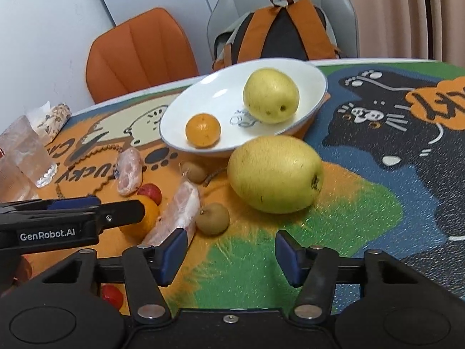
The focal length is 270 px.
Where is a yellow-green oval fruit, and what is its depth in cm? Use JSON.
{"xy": [275, 173], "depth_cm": 18.4}
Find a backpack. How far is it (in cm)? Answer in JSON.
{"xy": [287, 29], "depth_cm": 63.0}
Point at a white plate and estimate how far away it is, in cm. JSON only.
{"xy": [217, 94], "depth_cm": 38.4}
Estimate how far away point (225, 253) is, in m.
0.211
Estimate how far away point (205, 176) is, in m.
0.276
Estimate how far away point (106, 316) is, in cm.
5.1
